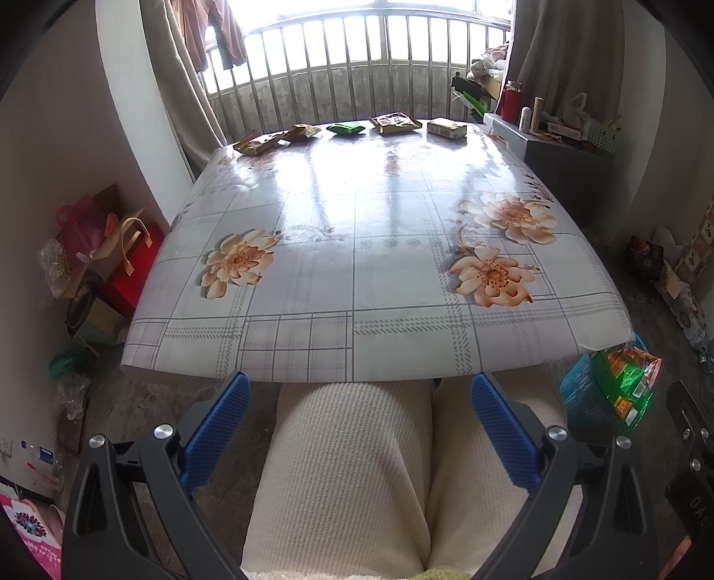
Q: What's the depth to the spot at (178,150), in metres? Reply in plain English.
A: The spot at (178,150) sits 0.91 metres from the camera.
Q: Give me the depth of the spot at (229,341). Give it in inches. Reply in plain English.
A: In this image, the depth of the spot at (229,341) is roughly 9 inches.
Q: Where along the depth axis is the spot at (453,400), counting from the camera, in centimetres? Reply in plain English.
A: The camera sees the spot at (453,400) at a depth of 23 centimetres.
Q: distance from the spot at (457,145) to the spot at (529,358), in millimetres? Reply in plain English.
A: The real-world distance between the spot at (457,145) and the spot at (529,358) is approximately 442 millimetres.
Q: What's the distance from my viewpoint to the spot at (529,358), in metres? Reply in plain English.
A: Seen from the camera, the spot at (529,358) lies at a depth of 0.19 metres.
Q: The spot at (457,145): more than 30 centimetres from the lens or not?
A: Yes
